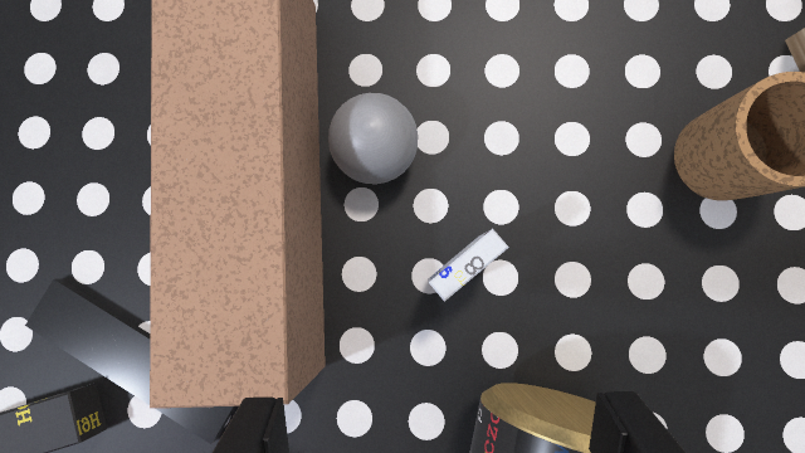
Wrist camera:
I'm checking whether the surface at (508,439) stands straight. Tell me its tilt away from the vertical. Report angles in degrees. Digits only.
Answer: 40
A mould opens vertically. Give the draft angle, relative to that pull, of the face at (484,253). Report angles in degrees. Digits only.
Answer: 89
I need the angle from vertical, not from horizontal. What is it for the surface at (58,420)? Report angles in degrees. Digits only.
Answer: 90
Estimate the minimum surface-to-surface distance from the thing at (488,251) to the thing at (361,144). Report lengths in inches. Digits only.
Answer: 1.8
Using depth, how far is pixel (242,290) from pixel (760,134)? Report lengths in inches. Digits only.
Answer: 10.0
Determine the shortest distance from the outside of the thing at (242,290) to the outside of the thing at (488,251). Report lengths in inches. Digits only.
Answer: 2.1
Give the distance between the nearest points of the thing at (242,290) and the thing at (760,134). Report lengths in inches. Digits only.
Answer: 7.1
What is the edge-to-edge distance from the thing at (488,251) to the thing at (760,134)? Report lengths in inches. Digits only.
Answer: 4.0
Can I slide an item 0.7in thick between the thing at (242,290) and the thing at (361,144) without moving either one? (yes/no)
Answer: No.
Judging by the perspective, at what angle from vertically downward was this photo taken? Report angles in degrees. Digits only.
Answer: 5
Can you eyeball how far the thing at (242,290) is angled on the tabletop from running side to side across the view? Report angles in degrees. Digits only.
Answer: 88
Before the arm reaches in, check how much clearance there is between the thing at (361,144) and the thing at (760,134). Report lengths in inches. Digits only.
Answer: 5.1
